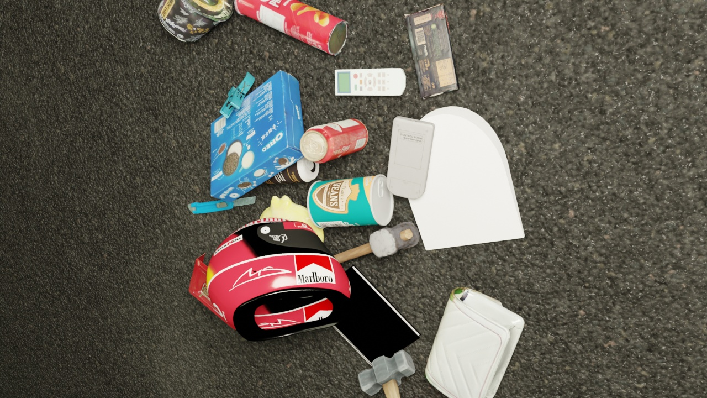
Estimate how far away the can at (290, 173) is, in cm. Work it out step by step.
Edge pixels: (268, 179), (316, 177)
Real span parallel to the image plane ~ 10.2 cm
Apparent span = sqrt((316 - 268)**2 + (179 - 177)**2) = 48 px
Focal length ~ 510 px
Distance from the camera = focal length * real span / apparent span = 510 * 10.2 / 48 = 108.4 cm
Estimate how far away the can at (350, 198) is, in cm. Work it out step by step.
Edge pixels: (306, 203), (393, 199)
Real span parallel to the image plane ~ 17.4 cm
Apparent span = sqrt((393 - 306)**2 + (203 - 199)**2) = 87 px
Distance from the camera = focal length * real span / apparent span = 510 * 17.4 / 87 = 102.0 cm
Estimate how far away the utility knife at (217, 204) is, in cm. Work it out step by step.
Edge pixels: (188, 209), (255, 202)
Real span parallel to the image plane ~ 16.3 cm
Apparent span = sqrt((255 - 188)**2 + (209 - 202)**2) = 67 px
Distance from the camera = focal length * real span / apparent span = 510 * 16.3 / 67 = 124.1 cm
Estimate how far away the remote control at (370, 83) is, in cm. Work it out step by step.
Edge pixels: (334, 81), (406, 81)
Real span parallel to the image plane ~ 13.8 cm
Apparent span = 406 - 334 = 72 px
Distance from the camera = focal length * real span / apparent span = 510 * 13.8 / 72 = 97.8 cm
